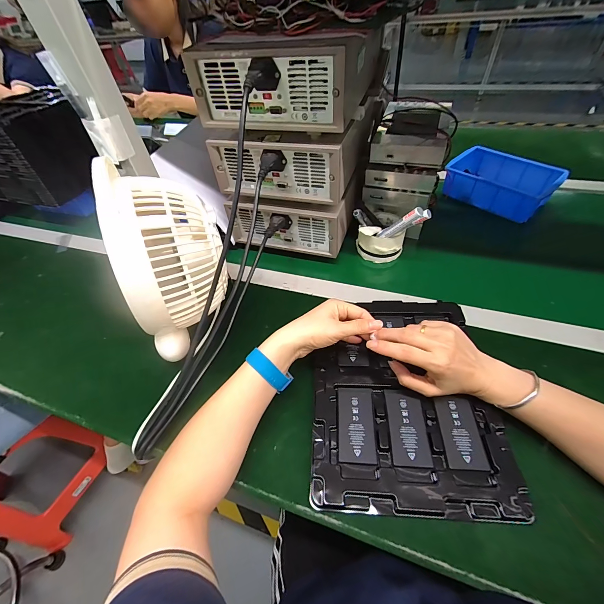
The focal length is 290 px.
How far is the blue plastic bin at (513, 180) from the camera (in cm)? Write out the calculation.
Endpoints: (445, 167), (551, 196)
Actual size ≈ 22.9 cm
Apparent size = √((551 − 445)² + (196 − 167)²) = 110 px
Depth = focal length × actual size ÷ apparent size = 290 × 22.9 ÷ 110 = 60.4 cm
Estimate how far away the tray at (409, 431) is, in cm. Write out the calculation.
Endpoints: (309, 491), (529, 492)
Actual size ≈ 28.5 cm
Apparent size = √((529 − 309)² + (492 − 491)²) = 220 px
Depth = focal length × actual size ÷ apparent size = 290 × 28.5 ÷ 220 = 37.6 cm
